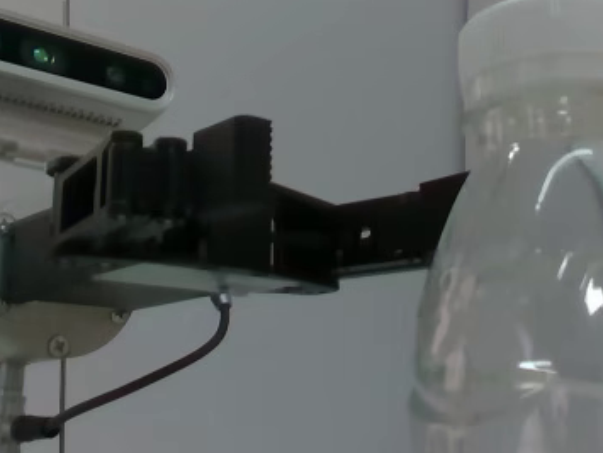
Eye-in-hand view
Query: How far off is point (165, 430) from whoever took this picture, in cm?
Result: 84.1 centimeters
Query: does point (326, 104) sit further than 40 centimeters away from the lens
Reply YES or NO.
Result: YES
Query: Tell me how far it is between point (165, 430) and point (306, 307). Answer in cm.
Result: 15.2 centimeters
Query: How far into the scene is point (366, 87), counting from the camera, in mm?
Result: 883 millimeters
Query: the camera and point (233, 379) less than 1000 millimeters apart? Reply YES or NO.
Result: YES
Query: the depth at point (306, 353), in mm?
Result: 878 millimeters
